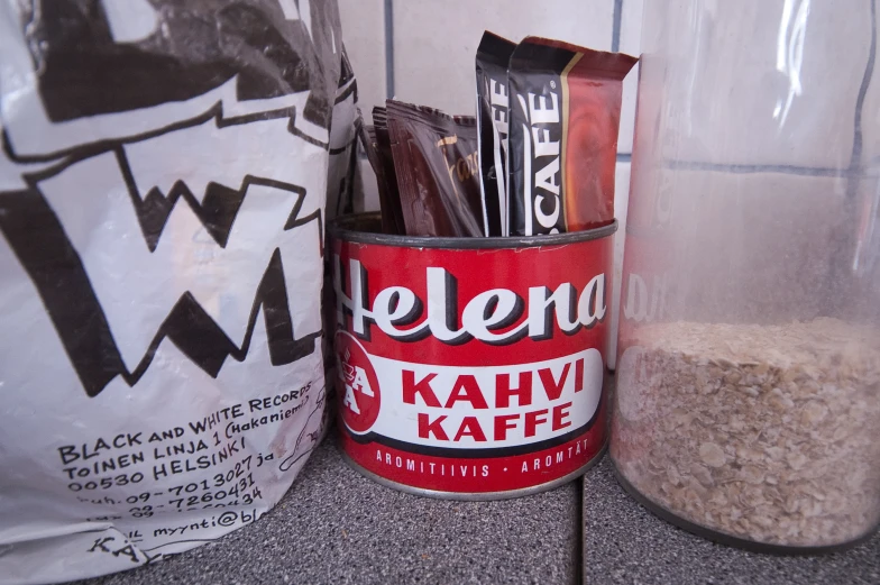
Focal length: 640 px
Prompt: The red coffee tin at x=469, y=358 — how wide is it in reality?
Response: It's about 10.6 cm across.

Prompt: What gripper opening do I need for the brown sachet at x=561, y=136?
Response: It's about 3.9 cm across.

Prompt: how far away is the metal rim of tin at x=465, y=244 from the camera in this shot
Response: The camera is 22.8 cm from the metal rim of tin at x=465, y=244.

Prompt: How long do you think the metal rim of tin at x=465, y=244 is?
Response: It comes to about 10.5 cm.

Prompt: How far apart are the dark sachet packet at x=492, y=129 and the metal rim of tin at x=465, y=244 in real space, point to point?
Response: Just about 4.7 cm.

